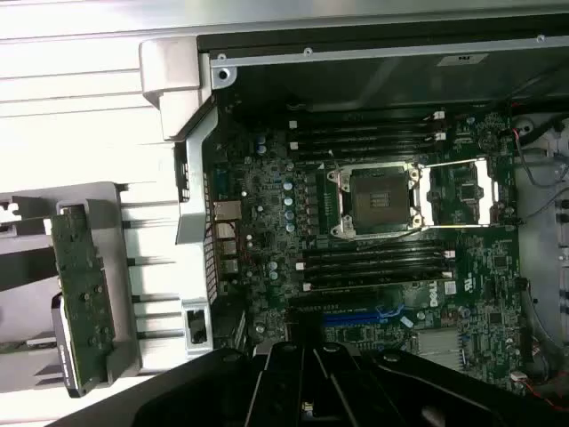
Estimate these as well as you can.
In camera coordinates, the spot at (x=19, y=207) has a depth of 32.9 cm.
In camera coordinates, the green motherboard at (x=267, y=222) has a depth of 35.3 cm.
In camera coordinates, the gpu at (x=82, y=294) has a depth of 30.8 cm.
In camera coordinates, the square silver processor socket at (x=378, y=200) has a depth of 35.3 cm.
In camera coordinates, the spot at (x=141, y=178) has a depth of 36.6 cm.
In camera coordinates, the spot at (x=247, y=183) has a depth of 35.2 cm.
